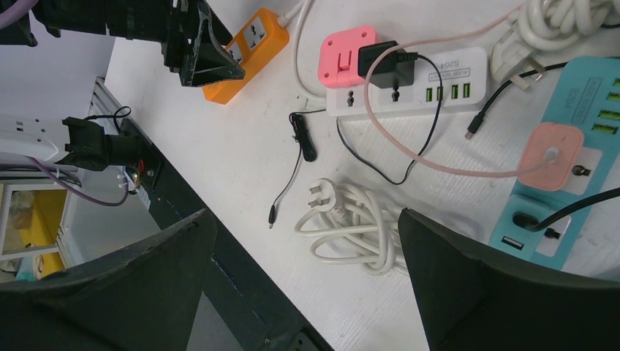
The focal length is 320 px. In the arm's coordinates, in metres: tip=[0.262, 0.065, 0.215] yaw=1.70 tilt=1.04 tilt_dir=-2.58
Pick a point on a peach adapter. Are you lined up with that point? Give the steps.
Peach adapter: pixel (555, 155)
Where the gripper would land if it went straight down: (428, 199)
Error right in the picture ≈ 0.099 m
Error up in the picture ≈ 0.031 m
Picture right, in the arm's axes = (cos(yaw), sin(yaw)) = (cos(1.70), sin(1.70)) = (-0.129, 0.992)
Picture up, in the arm's axes = (-sin(yaw), cos(yaw)) = (-0.992, -0.129)
Move = error right × picture right + error up × picture up = 0.099 × (-0.129, 0.992) + 0.031 × (-0.992, -0.129) = (-0.044, 0.094) m
New position = tip + move = (0.262, 0.065) + (-0.044, 0.094) = (0.218, 0.159) m
Length of the move = √((-0.044)² + 0.094²) = 0.104 m
Lined up (within 0.02 m)? 0.104 ≥ 0.02, so no
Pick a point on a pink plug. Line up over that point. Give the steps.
Pink plug: pixel (346, 55)
Where the gripper would land if it went straight down: (428, 199)
Error right in the picture ≈ -0.066 m
Error up in the picture ≈ 0.146 m
Picture right, in the arm's axes = (cos(yaw), sin(yaw)) = (cos(1.70), sin(1.70)) = (-0.129, 0.992)
Picture up, in the arm's axes = (-sin(yaw), cos(yaw)) = (-0.992, -0.129)
Move = error right × picture right + error up × picture up = -0.066 × (-0.129, 0.992) + 0.146 × (-0.992, -0.129) = (-0.136, -0.084) m
New position = tip + move = (0.262, 0.065) + (-0.136, -0.084) = (0.126, -0.019) m
Length of the move = √((-0.136)² + (-0.084)²) = 0.160 m
Lined up to begin with (within 0.02 m)? 0.160 ≥ 0.02, so no
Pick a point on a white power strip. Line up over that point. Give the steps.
White power strip: pixel (431, 88)
Where the gripper would land if it went straight down: (428, 199)
Error right in the picture ≈ 0.013 m
Error up in the picture ≈ 0.101 m
Picture right, in the arm's axes = (cos(yaw), sin(yaw)) = (cos(1.70), sin(1.70)) = (-0.129, 0.992)
Picture up, in the arm's axes = (-sin(yaw), cos(yaw)) = (-0.992, -0.129)
Move = error right × picture right + error up × picture up = 0.013 × (-0.129, 0.992) + 0.101 × (-0.992, -0.129) = (-0.102, 0.000) m
New position = tip + move = (0.262, 0.065) + (-0.102, 0.000) = (0.160, 0.065) m
Length of the move = √((-0.102)² + 0.000²) = 0.102 m
Lined up to begin with (within 0.02 m)? 0.102 ≥ 0.02, so no
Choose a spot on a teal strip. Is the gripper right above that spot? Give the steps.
Teal strip: pixel (578, 183)
Where the gripper would land if it went straight down: (428, 199)
Error right in the picture ≈ 0.113 m
Error up in the picture ≈ 0.015 m
Picture right, in the arm's axes = (cos(yaw), sin(yaw)) = (cos(1.70), sin(1.70)) = (-0.129, 0.992)
Picture up, in the arm's axes = (-sin(yaw), cos(yaw)) = (-0.992, -0.129)
Move = error right × picture right + error up × picture up = 0.113 × (-0.129, 0.992) + 0.015 × (-0.992, -0.129) = (-0.029, 0.110) m
New position = tip + move = (0.262, 0.065) + (-0.029, 0.110) = (0.233, 0.175) m
Length of the move = √((-0.029)² + 0.110²) = 0.114 m
Lined up (within 0.02 m)? 0.114 ≥ 0.02, so no
